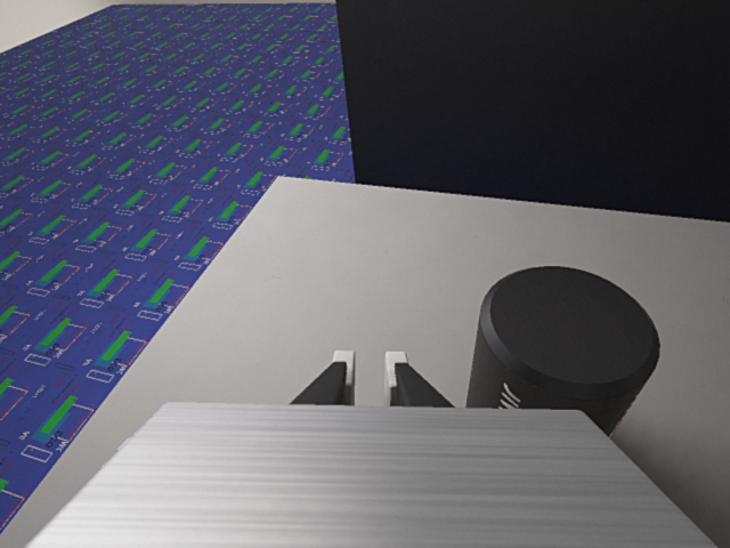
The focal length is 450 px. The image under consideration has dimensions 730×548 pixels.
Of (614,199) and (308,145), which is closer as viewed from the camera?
(614,199)

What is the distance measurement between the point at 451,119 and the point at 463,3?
0.506ft

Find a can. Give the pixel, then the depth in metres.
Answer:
[561, 346], 0.187 metres

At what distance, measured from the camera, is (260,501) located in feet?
0.209

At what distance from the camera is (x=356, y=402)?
29.8 centimetres

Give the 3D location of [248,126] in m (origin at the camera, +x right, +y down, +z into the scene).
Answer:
(-0.673, -0.850, 2.594)

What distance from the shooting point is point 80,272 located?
1780 millimetres

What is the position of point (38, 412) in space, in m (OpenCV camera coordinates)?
(-0.967, 0.410, 1.335)

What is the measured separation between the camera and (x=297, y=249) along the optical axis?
414mm

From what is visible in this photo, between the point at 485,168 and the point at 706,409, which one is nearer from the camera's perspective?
the point at 706,409

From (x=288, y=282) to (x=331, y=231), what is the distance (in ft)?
0.243

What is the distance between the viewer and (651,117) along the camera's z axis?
0.599 meters

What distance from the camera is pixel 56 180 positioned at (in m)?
2.313

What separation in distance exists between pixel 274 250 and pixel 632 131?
52.4cm

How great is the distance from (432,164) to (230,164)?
1777 millimetres

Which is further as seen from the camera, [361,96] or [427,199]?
[361,96]

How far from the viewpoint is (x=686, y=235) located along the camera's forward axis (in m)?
0.387

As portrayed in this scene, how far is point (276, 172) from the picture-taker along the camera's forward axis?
220.1 centimetres
